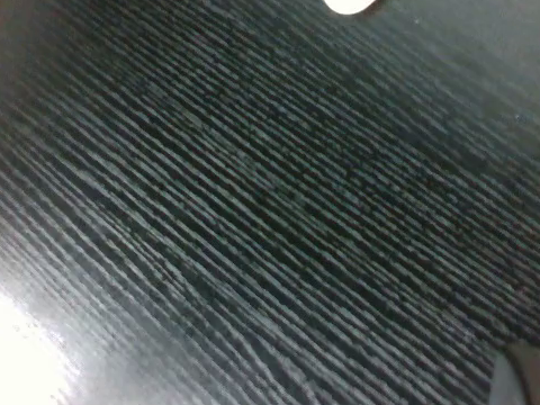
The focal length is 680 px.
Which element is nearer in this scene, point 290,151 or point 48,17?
point 290,151

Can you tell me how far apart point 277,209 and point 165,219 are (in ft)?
0.156

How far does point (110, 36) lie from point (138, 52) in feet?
0.052

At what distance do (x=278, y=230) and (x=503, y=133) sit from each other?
0.093 m

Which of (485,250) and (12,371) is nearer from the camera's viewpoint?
(485,250)

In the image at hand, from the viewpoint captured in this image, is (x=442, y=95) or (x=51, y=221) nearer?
(x=442, y=95)

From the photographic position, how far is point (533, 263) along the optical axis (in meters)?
0.247

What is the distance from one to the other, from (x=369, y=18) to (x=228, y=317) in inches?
5.22

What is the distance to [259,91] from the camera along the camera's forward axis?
0.282 m

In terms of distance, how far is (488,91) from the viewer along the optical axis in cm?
26.0

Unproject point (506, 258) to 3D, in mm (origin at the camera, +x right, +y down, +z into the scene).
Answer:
(86, 20, 250)

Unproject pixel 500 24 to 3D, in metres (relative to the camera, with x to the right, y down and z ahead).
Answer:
(0.088, -0.068, 0.263)

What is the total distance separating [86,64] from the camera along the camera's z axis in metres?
0.303

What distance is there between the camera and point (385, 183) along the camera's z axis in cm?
26.4

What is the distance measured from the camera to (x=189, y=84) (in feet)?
0.953

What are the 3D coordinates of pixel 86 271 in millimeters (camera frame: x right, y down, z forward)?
(-78, 29, 289)

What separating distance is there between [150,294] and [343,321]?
8.0cm

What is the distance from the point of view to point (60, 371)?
28.5 cm

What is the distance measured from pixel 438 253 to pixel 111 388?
0.141 m

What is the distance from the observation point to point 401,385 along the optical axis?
252mm

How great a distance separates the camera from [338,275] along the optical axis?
10.36 inches
